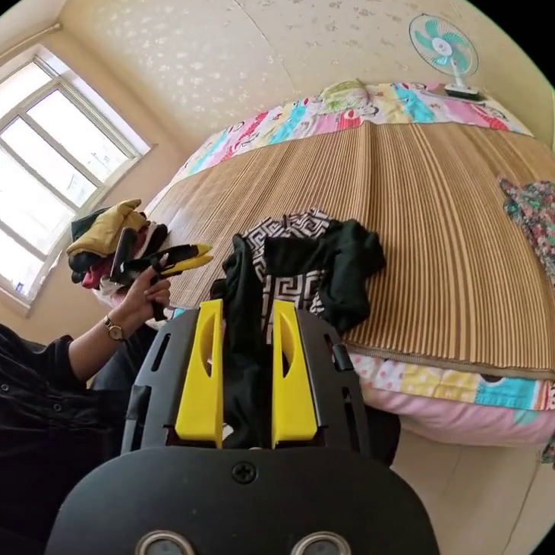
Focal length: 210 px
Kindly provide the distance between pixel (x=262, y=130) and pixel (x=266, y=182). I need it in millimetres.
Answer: 683 mm
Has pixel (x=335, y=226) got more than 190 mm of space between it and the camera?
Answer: Yes
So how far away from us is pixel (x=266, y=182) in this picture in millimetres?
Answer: 686 mm
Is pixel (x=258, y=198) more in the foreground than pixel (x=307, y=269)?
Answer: No
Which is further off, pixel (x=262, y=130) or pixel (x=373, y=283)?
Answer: Pixel (x=262, y=130)
